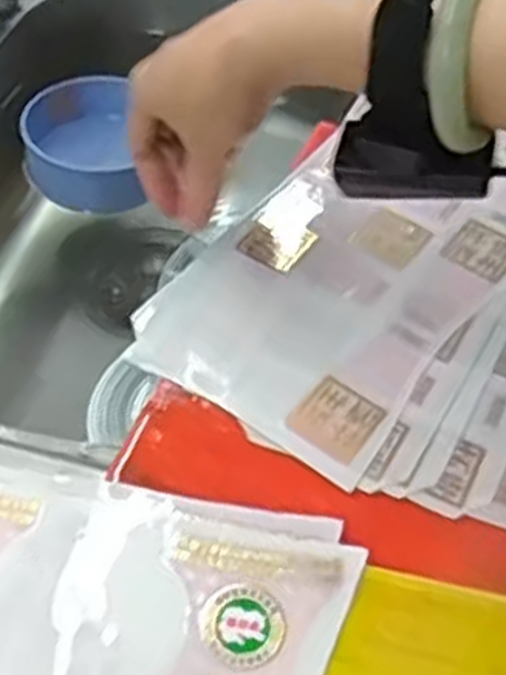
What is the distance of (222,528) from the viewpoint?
17.47 inches

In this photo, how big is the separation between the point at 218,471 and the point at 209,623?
73 millimetres

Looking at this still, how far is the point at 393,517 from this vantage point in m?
0.448

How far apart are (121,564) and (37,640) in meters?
0.046

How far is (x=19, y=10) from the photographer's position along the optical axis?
711 mm

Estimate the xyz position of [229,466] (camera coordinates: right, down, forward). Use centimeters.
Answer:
(-1.1, 6.0, 46.6)

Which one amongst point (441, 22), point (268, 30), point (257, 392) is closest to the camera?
point (441, 22)

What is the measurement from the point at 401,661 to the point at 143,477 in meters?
0.138

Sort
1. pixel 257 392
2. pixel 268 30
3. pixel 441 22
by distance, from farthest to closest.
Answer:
pixel 257 392
pixel 268 30
pixel 441 22

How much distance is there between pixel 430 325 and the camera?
51.8cm

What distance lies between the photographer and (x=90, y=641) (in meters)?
0.414

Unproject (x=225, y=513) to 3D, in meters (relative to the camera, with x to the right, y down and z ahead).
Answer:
(-0.013, 0.078, 0.449)

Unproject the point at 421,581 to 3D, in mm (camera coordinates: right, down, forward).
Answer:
(70, 101, 426)

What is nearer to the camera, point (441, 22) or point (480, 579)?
point (441, 22)

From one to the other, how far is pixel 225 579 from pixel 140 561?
0.125 feet

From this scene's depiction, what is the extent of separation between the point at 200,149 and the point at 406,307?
137 mm

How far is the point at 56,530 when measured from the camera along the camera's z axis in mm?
444

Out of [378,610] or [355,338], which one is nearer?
[378,610]

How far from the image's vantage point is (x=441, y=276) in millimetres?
541

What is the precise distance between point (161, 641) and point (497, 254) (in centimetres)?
27.8

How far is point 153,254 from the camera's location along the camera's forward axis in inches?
28.40

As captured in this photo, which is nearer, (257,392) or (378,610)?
(378,610)

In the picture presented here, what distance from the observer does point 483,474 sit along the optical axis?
1.529ft
